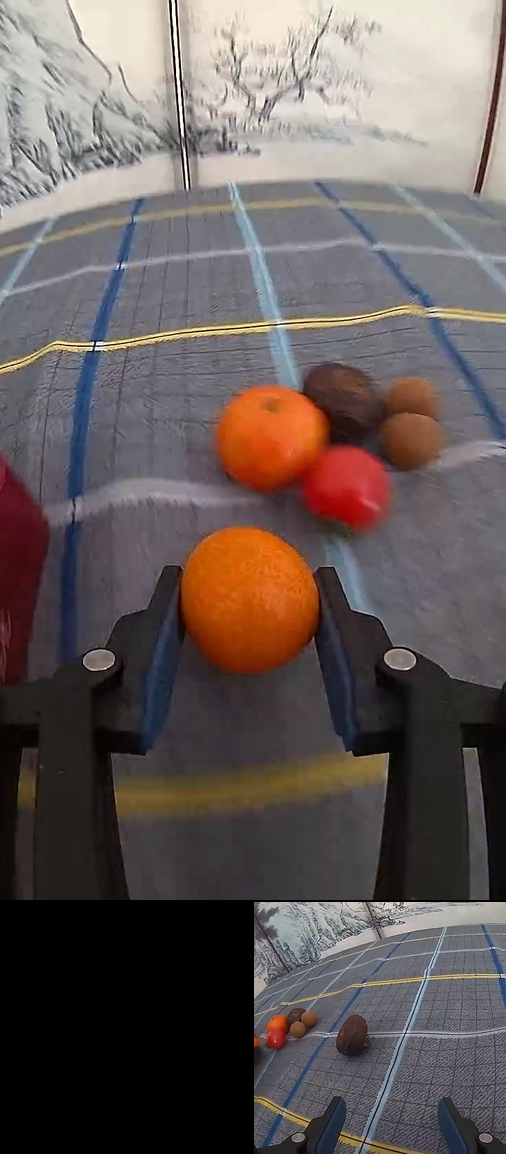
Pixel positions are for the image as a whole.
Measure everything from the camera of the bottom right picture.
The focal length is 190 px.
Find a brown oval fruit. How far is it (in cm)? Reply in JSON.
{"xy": [352, 1039], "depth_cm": 17.2}
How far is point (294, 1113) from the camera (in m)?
0.162
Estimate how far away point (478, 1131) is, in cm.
7.7
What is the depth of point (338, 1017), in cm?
25.1
